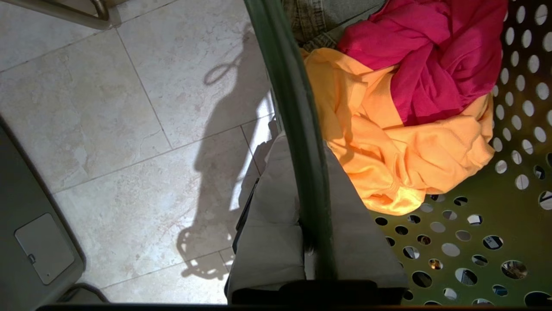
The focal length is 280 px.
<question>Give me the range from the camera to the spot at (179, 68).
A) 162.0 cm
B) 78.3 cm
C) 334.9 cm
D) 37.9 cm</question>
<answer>B)</answer>
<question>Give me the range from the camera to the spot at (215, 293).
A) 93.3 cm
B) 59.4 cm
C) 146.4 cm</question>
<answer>A)</answer>
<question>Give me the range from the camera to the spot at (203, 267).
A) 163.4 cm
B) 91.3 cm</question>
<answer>B)</answer>
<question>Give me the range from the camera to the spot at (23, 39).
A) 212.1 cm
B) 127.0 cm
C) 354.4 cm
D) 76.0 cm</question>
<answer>D)</answer>
